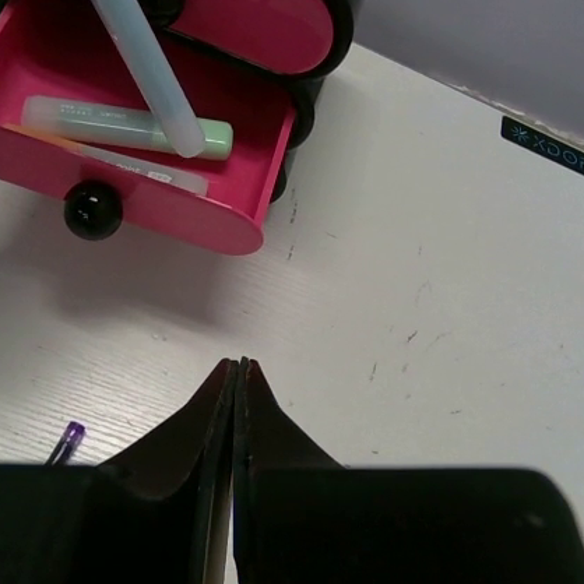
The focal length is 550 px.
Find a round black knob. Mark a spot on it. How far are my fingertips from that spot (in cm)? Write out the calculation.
Where the fingertips would meet: at (238, 373), depth ≈ 14.9 cm
Round black knob: at (91, 210), depth ≈ 27.3 cm
Ahead = object depth - fingertip depth = 27.3 - 14.9 = 12.4 cm
Right of the fingertips ≈ -7.9 cm
Down from the fingertips ≈ -6.8 cm
Distance = √(ahead² + right² + down²) = √(12.4² + (-7.9)² + (-6.8)²) = 16.2 cm
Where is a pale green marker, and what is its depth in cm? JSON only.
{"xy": [83, 122], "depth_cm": 30.3}
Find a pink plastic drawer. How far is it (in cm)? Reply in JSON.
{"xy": [48, 45], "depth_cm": 32.2}
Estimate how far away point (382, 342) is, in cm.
38.8
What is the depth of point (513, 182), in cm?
50.1
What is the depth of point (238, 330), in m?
0.36
